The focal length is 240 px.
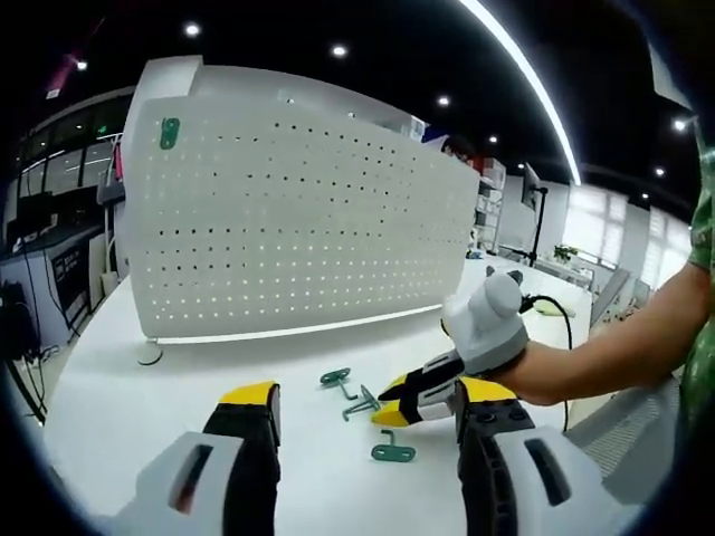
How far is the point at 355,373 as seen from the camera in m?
0.320

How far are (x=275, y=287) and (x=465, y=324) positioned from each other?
0.281 metres

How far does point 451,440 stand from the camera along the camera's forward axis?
210 millimetres

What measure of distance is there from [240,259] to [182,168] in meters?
0.160

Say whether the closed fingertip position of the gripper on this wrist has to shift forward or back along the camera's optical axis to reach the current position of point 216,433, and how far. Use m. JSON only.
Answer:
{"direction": "back", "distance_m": 0.068}

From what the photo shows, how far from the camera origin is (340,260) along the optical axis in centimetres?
39.7

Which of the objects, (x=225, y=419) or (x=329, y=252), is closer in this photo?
(x=225, y=419)

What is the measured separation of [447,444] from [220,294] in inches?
14.31

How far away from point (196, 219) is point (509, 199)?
19.873ft

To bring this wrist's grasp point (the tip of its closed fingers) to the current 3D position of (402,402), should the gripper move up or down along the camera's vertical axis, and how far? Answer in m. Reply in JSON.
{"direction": "down", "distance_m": 0.082}

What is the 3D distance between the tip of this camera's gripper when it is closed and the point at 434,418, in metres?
0.132

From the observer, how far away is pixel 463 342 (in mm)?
180

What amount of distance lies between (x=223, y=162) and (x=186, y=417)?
0.320 meters

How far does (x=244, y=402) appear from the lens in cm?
8.2

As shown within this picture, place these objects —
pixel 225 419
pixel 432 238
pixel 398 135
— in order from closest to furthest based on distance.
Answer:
pixel 225 419 < pixel 398 135 < pixel 432 238

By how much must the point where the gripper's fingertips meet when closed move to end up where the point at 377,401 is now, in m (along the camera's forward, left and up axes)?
(0.137, -0.019, -0.108)

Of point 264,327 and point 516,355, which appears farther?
point 264,327

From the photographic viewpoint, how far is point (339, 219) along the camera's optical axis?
37.1 centimetres

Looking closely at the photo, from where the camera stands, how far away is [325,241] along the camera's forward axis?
371 millimetres

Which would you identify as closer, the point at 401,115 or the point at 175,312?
the point at 175,312

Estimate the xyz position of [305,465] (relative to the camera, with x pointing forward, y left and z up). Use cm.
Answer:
(16.8, 5.6, -18.5)

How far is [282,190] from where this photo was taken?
1.009 ft

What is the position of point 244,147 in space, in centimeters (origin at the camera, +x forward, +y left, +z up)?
(25.7, 16.1, 16.9)

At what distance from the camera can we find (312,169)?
319mm

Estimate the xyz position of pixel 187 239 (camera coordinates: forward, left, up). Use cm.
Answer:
(25.5, 24.1, 4.6)

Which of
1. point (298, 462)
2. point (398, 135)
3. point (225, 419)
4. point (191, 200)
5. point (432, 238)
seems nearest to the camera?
point (225, 419)

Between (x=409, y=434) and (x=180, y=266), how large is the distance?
368 millimetres
